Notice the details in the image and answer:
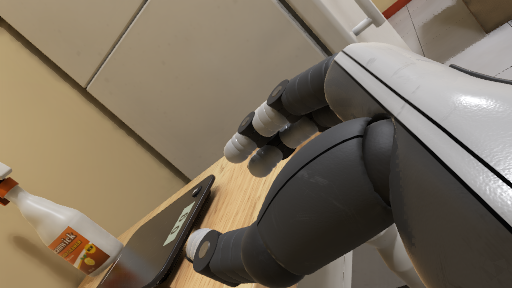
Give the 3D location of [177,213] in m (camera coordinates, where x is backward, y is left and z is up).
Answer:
(-0.455, 0.100, -0.089)

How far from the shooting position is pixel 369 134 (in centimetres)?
8.6

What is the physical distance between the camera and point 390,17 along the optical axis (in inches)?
127.08

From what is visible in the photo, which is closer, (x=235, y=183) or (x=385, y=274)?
(x=235, y=183)

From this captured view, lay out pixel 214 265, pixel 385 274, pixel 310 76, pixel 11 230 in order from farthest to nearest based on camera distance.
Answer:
pixel 385 274 > pixel 11 230 > pixel 310 76 > pixel 214 265

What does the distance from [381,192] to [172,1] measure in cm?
76.6

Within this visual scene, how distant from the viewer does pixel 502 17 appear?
173.7 centimetres

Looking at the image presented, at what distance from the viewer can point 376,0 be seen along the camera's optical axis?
319.4cm

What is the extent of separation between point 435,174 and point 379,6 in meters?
3.557

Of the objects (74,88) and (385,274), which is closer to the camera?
(74,88)

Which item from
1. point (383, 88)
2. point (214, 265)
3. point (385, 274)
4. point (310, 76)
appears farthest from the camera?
point (385, 274)

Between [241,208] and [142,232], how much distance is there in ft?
0.810

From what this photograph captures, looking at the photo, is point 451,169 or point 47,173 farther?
point 47,173

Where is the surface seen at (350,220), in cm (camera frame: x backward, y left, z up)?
(-8.6, -2.3, -1.8)

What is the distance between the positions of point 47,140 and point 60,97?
14.1cm

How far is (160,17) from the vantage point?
0.778m

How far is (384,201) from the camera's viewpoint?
3.32 inches

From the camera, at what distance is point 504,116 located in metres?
0.062

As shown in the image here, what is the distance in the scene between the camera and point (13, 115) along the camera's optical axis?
0.824m

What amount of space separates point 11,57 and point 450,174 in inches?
42.43

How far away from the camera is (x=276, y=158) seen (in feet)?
0.647

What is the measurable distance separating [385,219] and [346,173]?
0.015 m

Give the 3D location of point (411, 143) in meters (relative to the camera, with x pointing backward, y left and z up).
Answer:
(-0.072, -0.031, 0.000)
